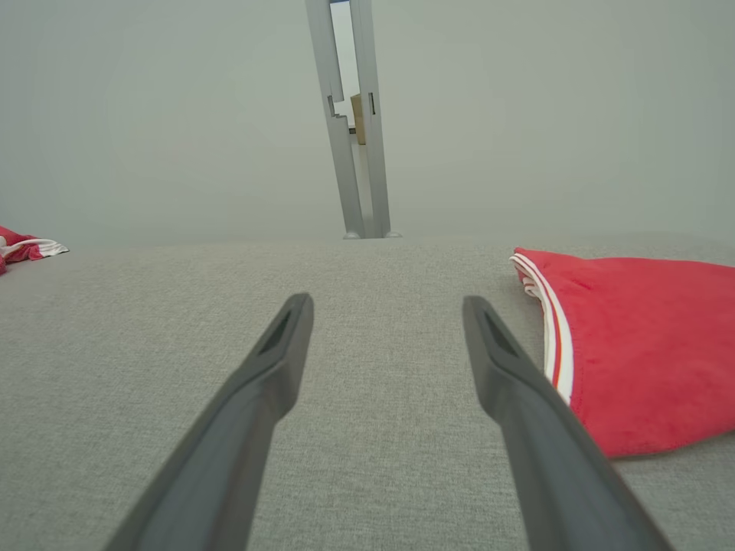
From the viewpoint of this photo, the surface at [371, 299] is 34 centimetres away.
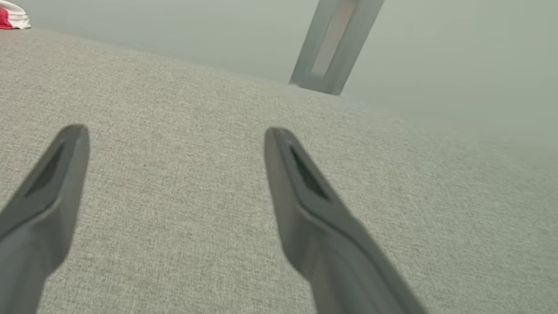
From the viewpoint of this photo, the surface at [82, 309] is 20 centimetres away.
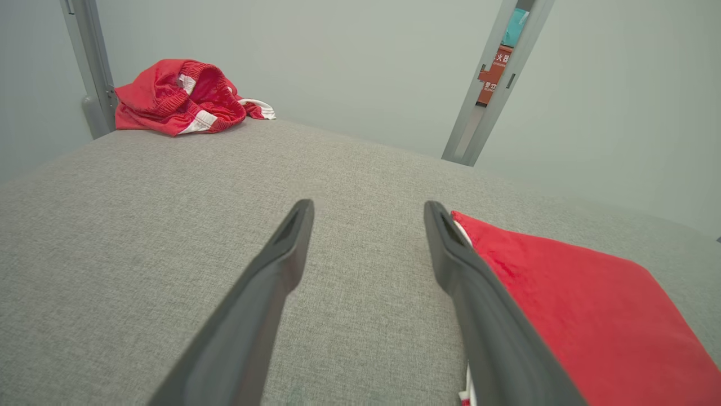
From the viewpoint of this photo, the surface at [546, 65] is 62 centimetres away.
